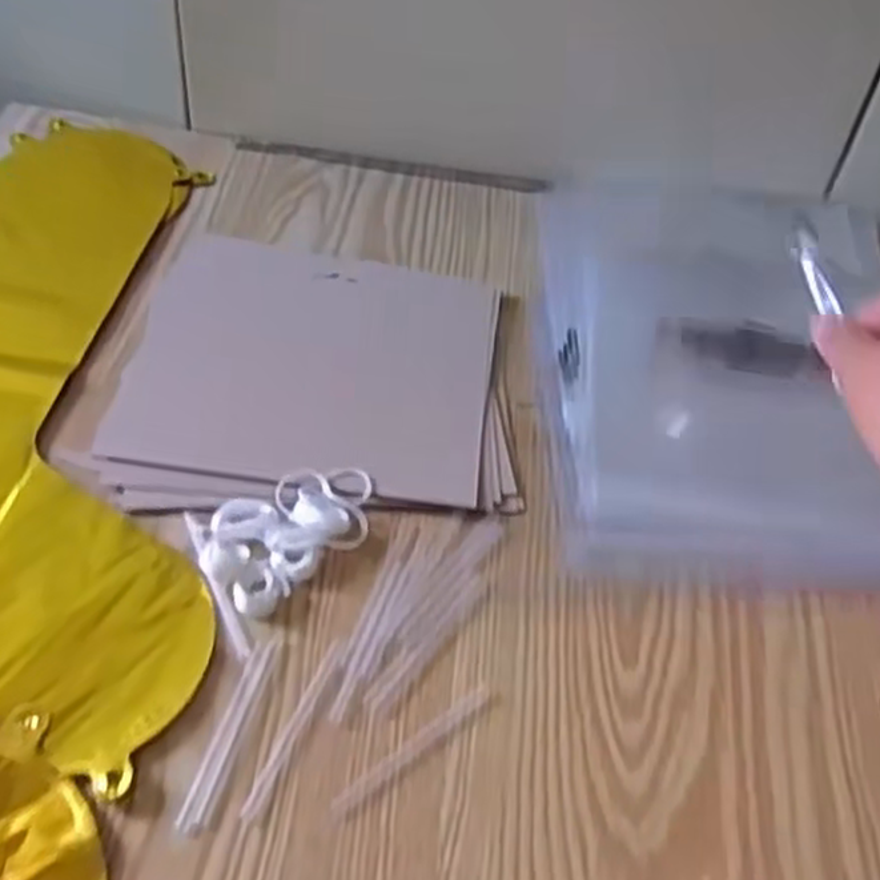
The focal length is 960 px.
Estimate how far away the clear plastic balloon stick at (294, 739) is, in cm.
38.8
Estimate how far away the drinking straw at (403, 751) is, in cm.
38.5
